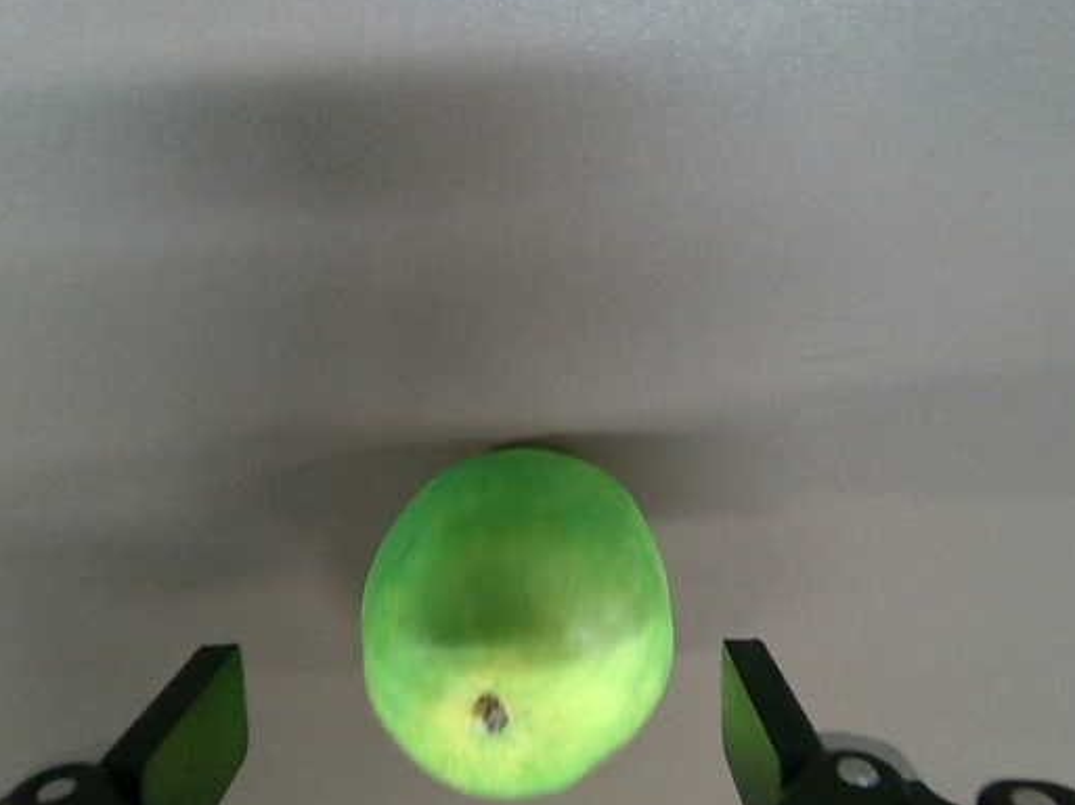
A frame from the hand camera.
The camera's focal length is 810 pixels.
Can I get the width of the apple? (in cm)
7.7 cm
